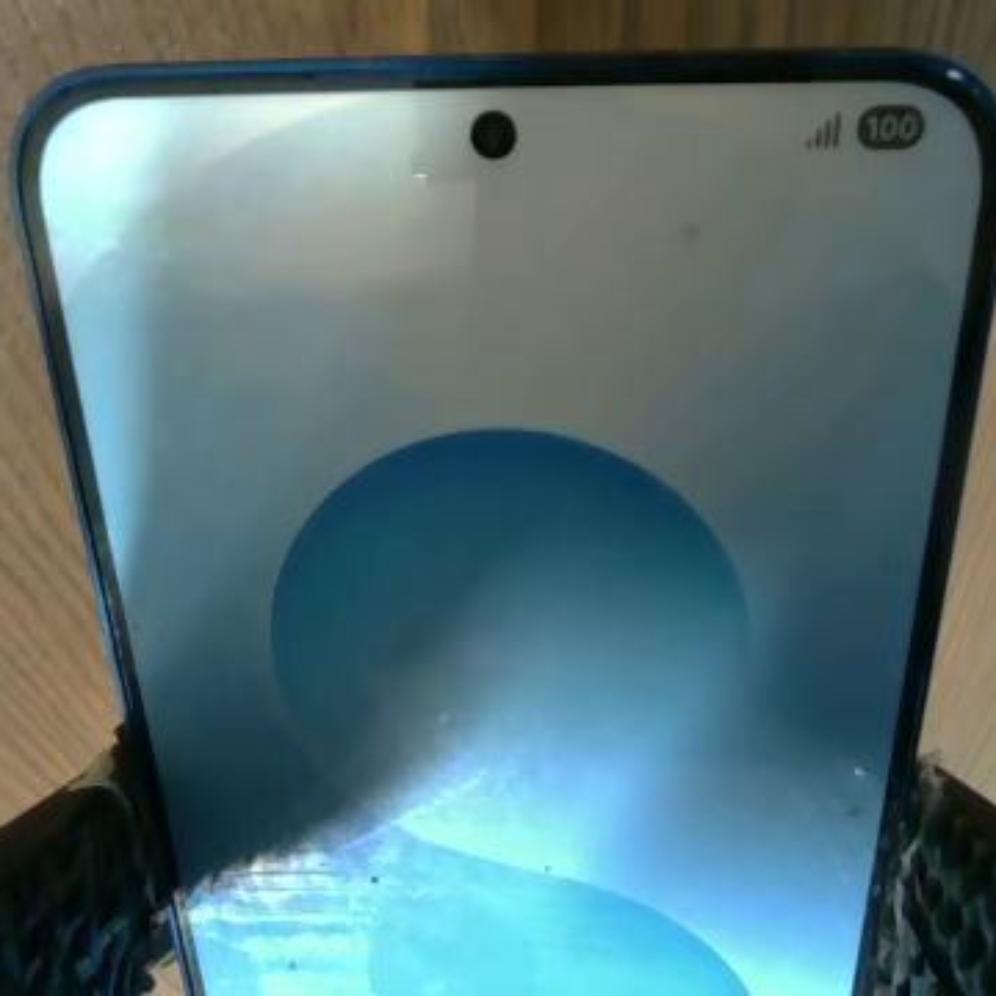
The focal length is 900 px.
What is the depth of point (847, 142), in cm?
6.7
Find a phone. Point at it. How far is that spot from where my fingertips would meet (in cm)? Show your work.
Where the fingertips would meet: pixel (521, 817), depth ≈ 9.5 cm
Phone: pixel (518, 322), depth ≈ 7.3 cm
Ahead = object depth − fingertip depth = 7.3 − 9.5 = -2.2 cm
Right of the fingertips ≈ 0.0 cm
Down from the fingertips ≈ -4.8 cm
Straight-line distance = √(ahead² + right² + down²) = √((-2.2)² + 0.0² + (-4.8)²) = 5.3 cm
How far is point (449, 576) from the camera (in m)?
0.081
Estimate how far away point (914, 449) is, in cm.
7.6
